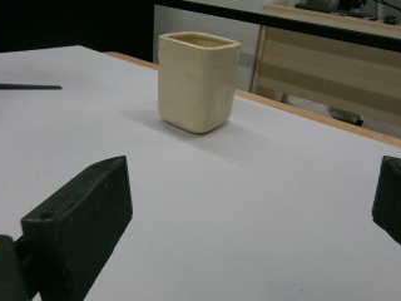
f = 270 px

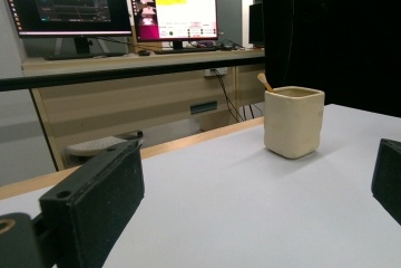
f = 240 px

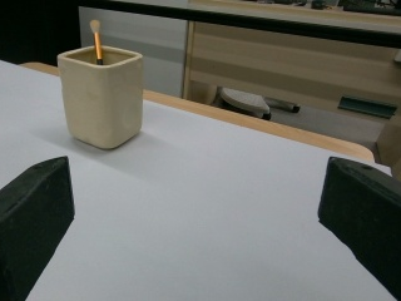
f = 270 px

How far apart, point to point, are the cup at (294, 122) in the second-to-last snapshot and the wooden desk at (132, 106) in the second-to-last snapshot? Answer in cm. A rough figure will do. 122 cm
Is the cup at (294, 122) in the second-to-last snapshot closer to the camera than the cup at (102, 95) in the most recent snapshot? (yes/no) No
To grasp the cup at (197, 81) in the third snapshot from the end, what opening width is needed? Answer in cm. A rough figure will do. 10 cm
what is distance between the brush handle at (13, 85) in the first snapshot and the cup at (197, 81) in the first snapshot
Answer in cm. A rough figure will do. 30 cm
